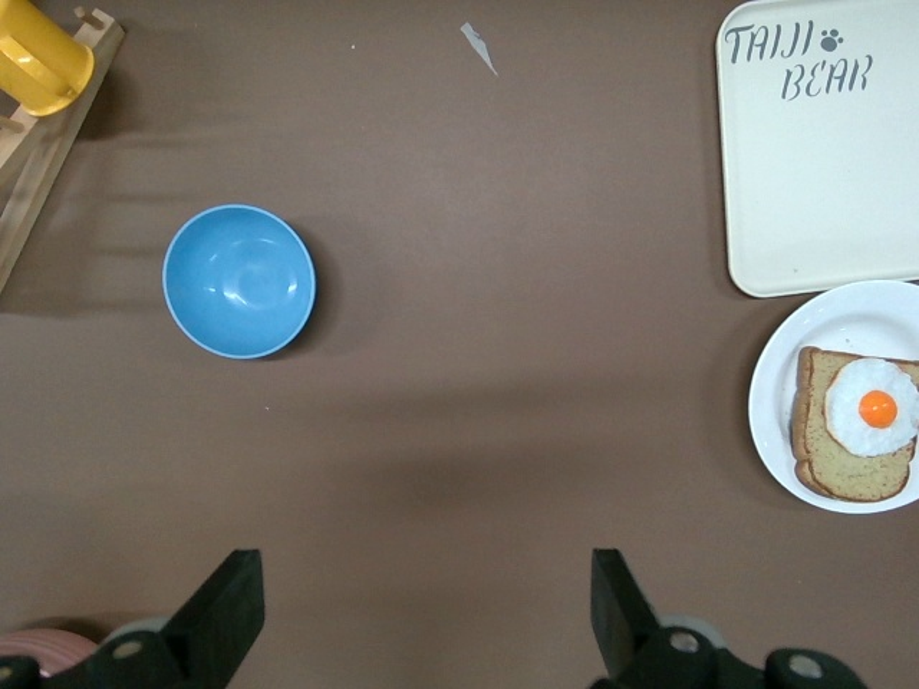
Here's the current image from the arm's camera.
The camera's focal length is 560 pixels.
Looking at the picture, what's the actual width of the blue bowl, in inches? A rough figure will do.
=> Something like 5 in.
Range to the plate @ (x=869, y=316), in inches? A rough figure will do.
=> About 20 in from the camera.
